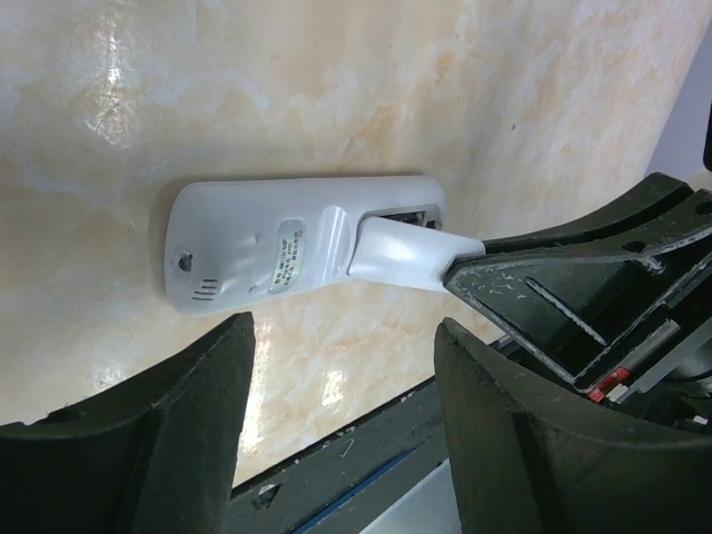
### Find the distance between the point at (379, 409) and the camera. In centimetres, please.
Its depth is about 32.1 centimetres.

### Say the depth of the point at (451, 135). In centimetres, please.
Roughly 25.2 centimetres.

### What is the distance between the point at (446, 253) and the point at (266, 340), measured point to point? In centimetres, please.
Around 8.6 centimetres, point to point.

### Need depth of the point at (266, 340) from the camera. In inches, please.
Maybe 8.2 inches.

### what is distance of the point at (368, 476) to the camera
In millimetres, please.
The point at (368, 476) sits about 345 millimetres away.

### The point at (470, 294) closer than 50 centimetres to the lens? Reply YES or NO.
YES

